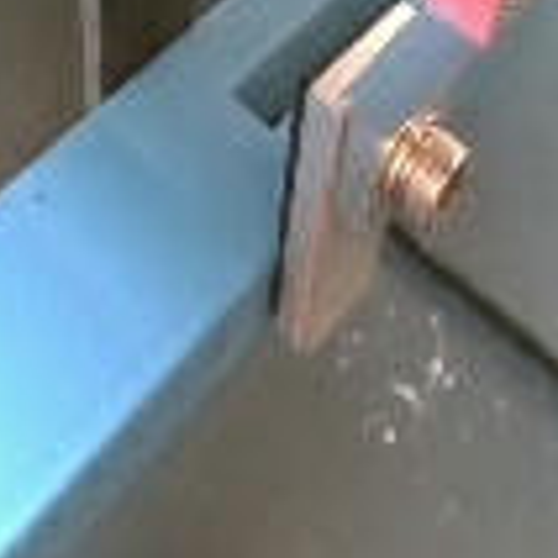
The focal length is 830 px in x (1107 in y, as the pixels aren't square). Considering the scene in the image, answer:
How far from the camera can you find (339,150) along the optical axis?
0.392ft

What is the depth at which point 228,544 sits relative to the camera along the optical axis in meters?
0.28

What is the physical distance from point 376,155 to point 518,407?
21.7cm

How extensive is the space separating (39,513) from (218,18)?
3.43 inches

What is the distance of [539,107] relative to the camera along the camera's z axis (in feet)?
1.05

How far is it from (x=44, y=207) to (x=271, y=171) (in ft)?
0.13

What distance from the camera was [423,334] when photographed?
327 millimetres

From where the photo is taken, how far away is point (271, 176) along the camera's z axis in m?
0.15

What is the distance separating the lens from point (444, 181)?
0.397ft

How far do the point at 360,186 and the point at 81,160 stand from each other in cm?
5.1

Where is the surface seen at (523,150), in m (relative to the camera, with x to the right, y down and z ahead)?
(0.089, -0.035, 0.321)

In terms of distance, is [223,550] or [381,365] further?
[381,365]

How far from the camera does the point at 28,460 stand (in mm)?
116

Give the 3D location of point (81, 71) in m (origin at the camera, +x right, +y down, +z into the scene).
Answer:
(-0.077, -0.061, 0.321)

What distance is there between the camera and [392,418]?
1.014 ft

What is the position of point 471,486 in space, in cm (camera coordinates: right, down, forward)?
(6.7, 5.6, 30.0)

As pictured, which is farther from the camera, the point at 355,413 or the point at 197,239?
the point at 355,413

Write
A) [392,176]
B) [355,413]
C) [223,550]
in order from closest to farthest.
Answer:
[392,176], [223,550], [355,413]

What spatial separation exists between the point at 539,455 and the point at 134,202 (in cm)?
21.4

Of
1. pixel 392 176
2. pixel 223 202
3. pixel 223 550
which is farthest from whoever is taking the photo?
pixel 223 550

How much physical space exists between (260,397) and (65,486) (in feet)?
0.63

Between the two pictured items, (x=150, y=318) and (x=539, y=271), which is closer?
(x=150, y=318)

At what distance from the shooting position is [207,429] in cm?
29.7
